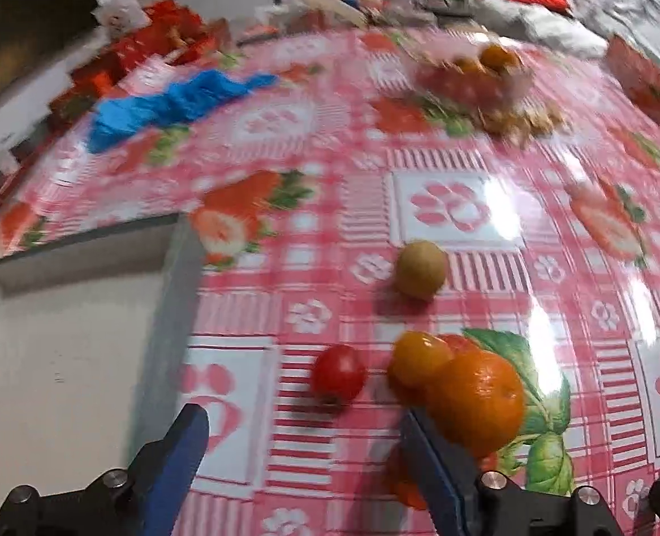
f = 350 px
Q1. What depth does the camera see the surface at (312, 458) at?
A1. Roughly 12.1 centimetres.

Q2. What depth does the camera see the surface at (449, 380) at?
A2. Roughly 10.8 centimetres.

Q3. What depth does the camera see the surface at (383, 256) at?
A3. Roughly 18.0 centimetres.

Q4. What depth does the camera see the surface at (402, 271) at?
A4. Roughly 15.2 centimetres.

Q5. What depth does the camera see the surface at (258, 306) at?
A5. Roughly 16.9 centimetres.

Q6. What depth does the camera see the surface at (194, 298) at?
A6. Roughly 17.2 centimetres.

